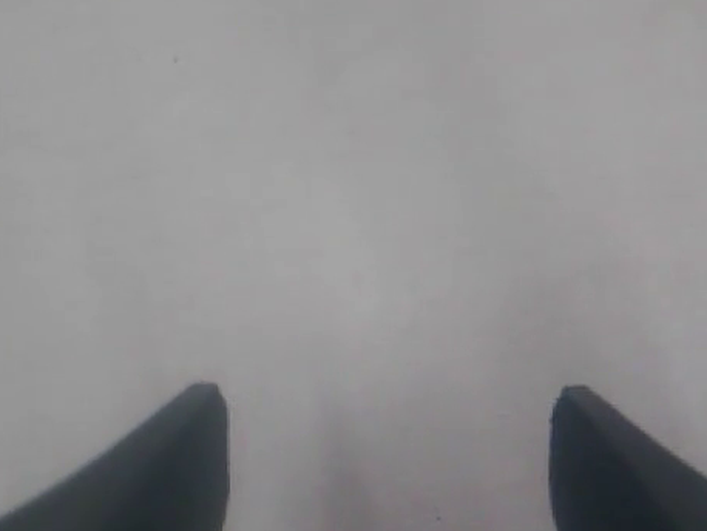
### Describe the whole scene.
The view is filled by a plain, light grey surface with soft, uneven shading and a few tiny dark specks. Two dark, blurry gripper fingers reach in from the bottom left and bottom right corners. No object can be seen between them.

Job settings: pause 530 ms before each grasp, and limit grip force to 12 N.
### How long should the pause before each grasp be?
The pause before each grasp should be 530 ms.

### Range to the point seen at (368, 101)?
23.2 centimetres

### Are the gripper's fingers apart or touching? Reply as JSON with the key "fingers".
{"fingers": "apart"}

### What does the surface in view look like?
It is a plain, pale grey surface with a few tiny dark specks.

